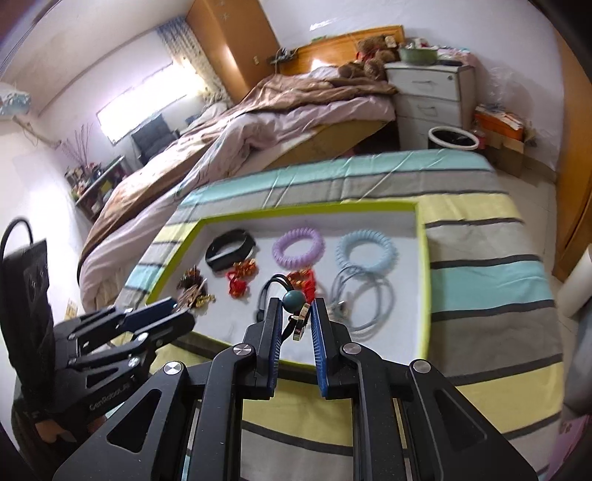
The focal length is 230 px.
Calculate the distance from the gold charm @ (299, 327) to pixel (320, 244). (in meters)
about 0.13 m
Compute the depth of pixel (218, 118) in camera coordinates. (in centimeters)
about 178 cm
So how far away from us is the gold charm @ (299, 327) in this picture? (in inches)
about 4 in
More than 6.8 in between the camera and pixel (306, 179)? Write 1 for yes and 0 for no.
1
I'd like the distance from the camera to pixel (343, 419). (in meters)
about 0.12 m
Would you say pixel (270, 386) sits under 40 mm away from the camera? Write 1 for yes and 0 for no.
0
